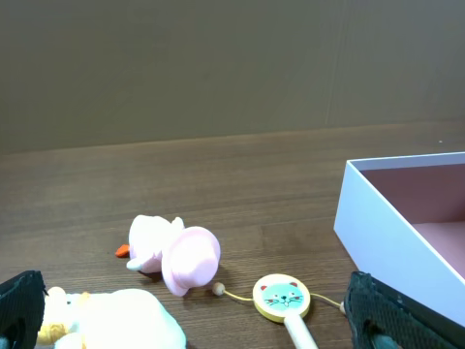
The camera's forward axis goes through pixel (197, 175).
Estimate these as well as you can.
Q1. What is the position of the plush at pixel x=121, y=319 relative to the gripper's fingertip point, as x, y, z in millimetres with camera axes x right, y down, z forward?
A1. [-50, 63, 115]

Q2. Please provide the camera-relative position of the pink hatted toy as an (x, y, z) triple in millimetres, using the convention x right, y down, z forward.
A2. [-20, 67, 280]

